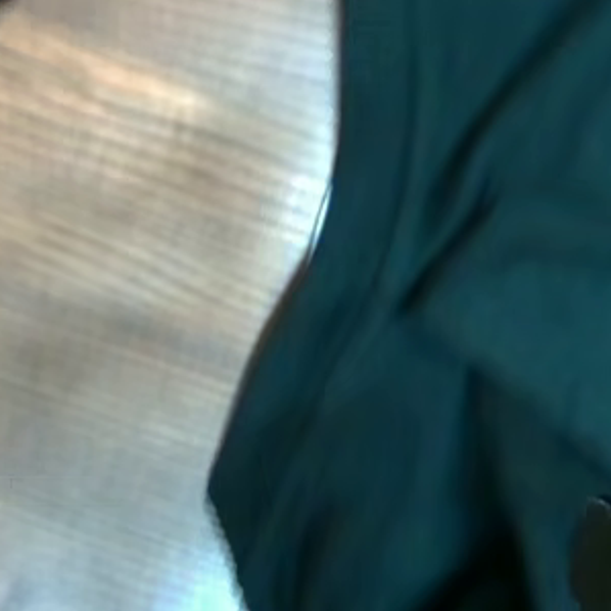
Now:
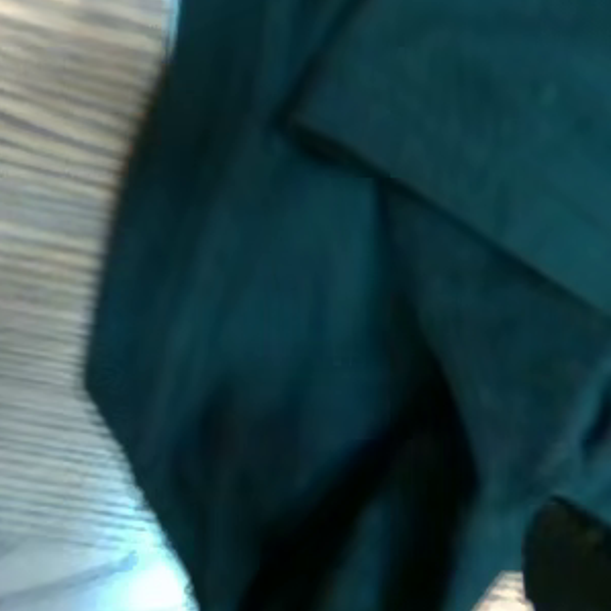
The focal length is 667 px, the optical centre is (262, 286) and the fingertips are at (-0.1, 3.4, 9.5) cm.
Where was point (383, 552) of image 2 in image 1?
out of view
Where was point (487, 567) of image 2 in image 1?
out of view
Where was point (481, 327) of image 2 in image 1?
[547, 500]
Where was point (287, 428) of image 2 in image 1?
[373, 553]
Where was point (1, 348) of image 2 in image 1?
[145, 464]
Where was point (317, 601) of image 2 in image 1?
out of view
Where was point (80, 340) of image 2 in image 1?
[210, 464]
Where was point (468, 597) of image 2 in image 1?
out of view
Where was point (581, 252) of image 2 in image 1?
out of view
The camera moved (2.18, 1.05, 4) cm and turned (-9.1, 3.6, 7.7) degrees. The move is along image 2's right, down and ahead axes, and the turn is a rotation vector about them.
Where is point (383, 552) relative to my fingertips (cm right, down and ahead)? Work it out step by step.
Match in image 1: out of view, so can't triangulate
Estimated depth ~ 17.2 cm
Right of the camera = (x - centre x) * depth / focal length = (383 - 262) * 17.2 / 667 = 3.1 cm
Down from the camera = (y - centre y) * depth / focal length = (552 - 286) * 17.2 / 667 = 6.9 cm
From the fingertips = (right, down, depth) - fingertips = (3.1, 6.9, 17.2) - (-0.1, 3.4, 9.5) = (3.2, 3.5, 7.7) cm
Between the fingers? no
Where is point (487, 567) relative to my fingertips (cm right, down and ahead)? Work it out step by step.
Match in image 1: out of view, so can't triangulate
Estimated depth ~ 17.3 cm
Right of the camera = (x - centre x) * depth / focal length = (487 - 262) * 17.3 / 667 = 5.8 cm
Down from the camera = (y - centre y) * depth / focal length = (567 - 286) * 17.3 / 667 = 7.3 cm
From the fingertips = (right, down, depth) - fingertips = (5.8, 7.3, 17.3) - (-0.1, 3.4, 9.5) = (5.9, 3.9, 7.8) cm
Between the fingers? no
